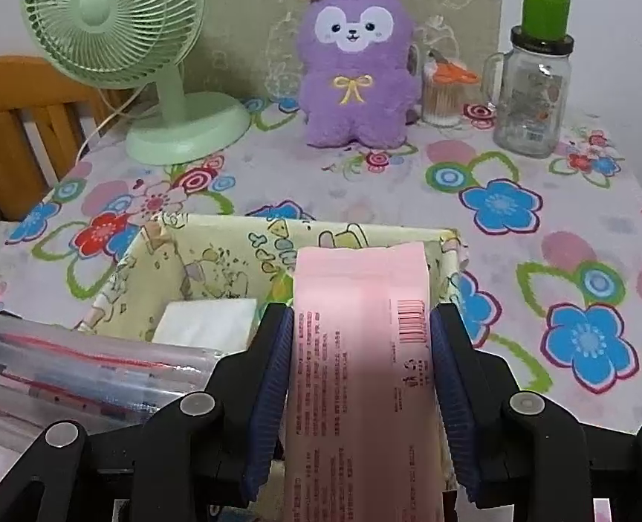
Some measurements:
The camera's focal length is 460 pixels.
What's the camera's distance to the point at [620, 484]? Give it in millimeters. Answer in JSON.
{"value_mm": 63}
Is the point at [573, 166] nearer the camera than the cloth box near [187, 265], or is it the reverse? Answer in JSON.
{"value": "cloth box near [187, 265]"}
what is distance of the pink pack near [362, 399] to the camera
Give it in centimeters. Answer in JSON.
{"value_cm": 11.1}
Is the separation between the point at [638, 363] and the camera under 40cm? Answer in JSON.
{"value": true}
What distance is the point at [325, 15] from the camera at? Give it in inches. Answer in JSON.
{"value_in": 18.8}
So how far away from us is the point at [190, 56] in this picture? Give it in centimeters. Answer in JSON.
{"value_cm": 61.4}
